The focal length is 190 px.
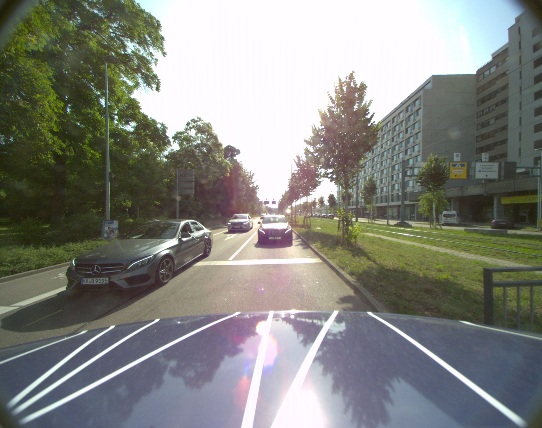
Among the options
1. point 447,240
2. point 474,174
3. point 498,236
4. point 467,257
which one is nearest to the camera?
point 467,257

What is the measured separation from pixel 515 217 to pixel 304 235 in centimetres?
4378

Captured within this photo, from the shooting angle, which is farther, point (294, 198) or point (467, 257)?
point (294, 198)

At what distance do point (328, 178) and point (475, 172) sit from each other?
23.0 metres

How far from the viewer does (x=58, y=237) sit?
909cm

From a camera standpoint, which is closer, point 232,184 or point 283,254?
point 283,254

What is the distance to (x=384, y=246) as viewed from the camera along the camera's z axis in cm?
888

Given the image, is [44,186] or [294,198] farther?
[44,186]

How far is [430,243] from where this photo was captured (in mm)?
10403

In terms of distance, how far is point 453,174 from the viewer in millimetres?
20685

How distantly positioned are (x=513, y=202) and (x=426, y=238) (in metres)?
30.5

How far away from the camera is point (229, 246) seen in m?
10.0

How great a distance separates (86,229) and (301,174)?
14900 mm

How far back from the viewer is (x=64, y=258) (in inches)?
246

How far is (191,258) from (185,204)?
17.7m

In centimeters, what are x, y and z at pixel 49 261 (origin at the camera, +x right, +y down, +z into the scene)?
(-693, 142, 594)

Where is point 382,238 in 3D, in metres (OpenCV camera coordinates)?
(6.92, 1.41, 11.94)

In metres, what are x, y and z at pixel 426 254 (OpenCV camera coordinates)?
(5.92, 1.46, 7.29)

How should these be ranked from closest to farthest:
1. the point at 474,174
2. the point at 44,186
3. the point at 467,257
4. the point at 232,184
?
the point at 467,257
the point at 474,174
the point at 232,184
the point at 44,186

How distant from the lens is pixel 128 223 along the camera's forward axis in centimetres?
1192

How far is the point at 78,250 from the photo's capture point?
7.17 metres

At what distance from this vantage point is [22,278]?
5093mm

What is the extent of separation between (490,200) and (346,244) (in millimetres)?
47536
